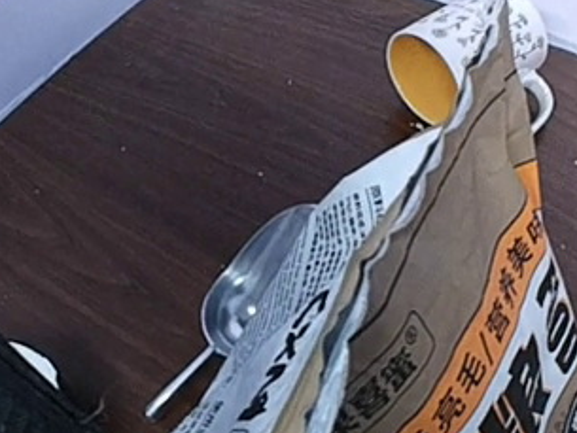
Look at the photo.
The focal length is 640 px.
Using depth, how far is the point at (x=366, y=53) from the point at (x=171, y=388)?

36.2 cm

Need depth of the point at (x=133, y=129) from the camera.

57.3 cm

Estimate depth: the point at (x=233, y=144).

54.9 cm

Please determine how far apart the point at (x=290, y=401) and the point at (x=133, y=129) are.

49.8 cm

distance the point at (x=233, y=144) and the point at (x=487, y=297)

40.2 cm

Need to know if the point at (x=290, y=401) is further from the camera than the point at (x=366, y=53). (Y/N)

N

